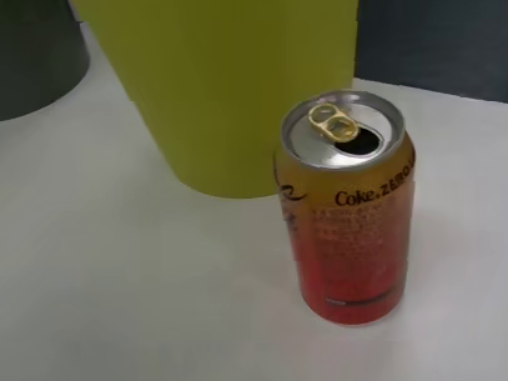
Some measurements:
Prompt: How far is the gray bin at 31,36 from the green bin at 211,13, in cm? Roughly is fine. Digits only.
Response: 30

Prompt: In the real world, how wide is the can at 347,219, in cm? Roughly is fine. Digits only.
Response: 6

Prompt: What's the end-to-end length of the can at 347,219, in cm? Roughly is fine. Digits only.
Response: 13

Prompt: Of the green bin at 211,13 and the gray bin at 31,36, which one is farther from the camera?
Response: gray bin

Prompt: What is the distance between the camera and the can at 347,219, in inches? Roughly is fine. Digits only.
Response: 8

